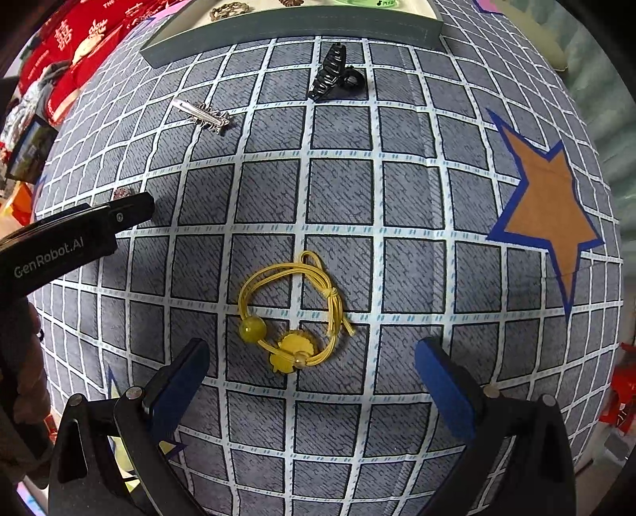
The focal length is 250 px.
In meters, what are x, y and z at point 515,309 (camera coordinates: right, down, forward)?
(0.119, 0.022, 0.106)

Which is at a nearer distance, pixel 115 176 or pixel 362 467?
pixel 362 467

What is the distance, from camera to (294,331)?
0.115 meters

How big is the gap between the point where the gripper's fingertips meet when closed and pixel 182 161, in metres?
0.140

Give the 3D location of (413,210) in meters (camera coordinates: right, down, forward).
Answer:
(0.053, -0.032, 0.118)

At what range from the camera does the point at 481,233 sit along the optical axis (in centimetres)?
11.2

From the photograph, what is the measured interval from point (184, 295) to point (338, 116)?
0.460ft

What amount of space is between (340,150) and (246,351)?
120mm

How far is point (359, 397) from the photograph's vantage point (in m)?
0.112

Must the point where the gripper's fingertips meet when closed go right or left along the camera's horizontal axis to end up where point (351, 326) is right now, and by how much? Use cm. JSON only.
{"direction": "right", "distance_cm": 1.8}

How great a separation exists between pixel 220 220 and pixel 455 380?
13.6 cm

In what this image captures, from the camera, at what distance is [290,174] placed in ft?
0.412

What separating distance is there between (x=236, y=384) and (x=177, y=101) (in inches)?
7.95

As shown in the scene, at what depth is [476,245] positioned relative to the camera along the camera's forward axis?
0.111 metres

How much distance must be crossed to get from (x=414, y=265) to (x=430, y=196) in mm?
40

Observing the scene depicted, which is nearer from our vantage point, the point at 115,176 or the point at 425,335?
the point at 425,335

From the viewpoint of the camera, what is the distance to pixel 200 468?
0.385 feet

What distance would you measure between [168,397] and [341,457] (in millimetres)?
101

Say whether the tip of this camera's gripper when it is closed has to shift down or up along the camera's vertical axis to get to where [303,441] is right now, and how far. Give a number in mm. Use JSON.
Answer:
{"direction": "down", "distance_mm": 58}

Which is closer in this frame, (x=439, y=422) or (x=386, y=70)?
(x=439, y=422)

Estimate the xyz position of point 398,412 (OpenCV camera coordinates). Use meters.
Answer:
(0.046, 0.075, 0.109)

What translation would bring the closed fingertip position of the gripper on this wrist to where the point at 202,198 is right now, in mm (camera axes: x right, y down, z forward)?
(-66, -80, 2)

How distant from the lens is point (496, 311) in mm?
107

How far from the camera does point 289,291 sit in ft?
0.396

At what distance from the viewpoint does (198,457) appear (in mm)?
118
